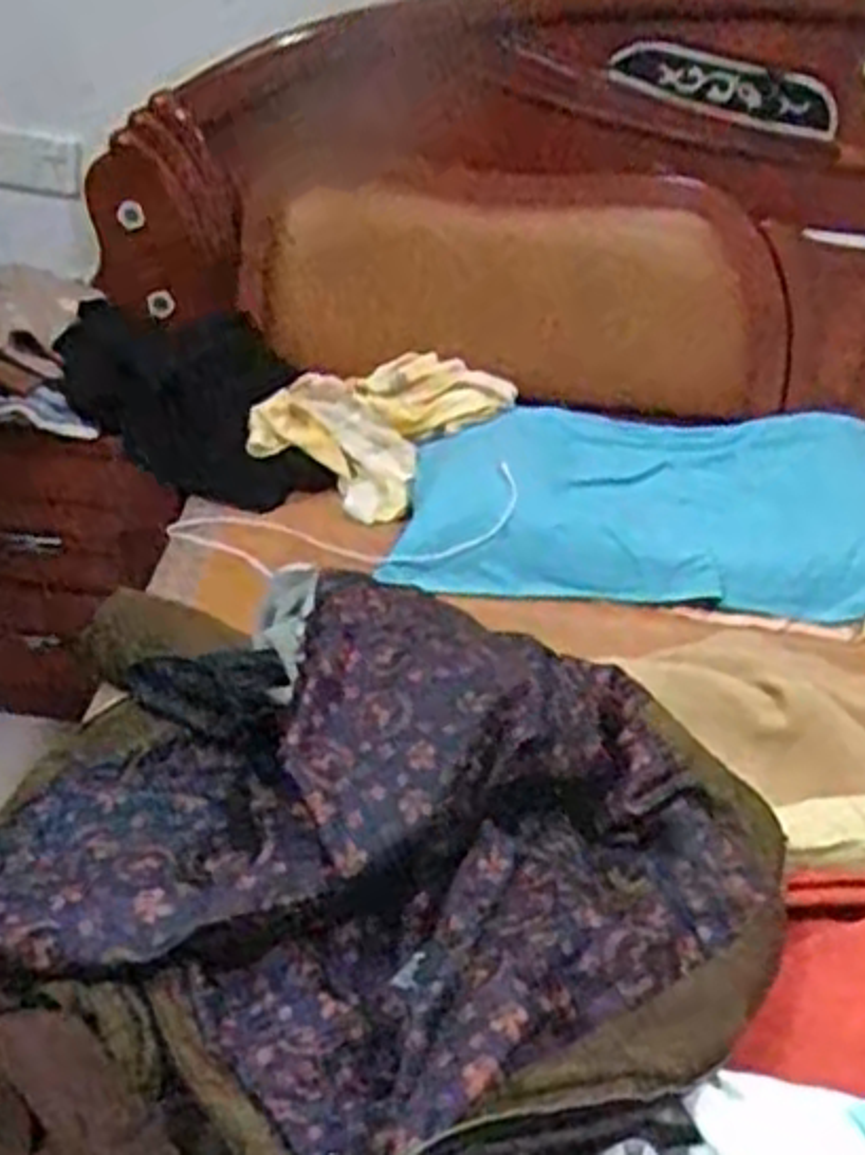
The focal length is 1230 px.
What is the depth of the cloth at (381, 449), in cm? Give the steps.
Opposite edges: (250, 408), (512, 407)
True size ~ 37.3 cm
Apparent size = sqrt((512 - 250)**2 + (408 - 407)**2) = 262 px
Depth = focal length * true size / apparent size = 1230 * 37.3 / 262 = 175.1 cm
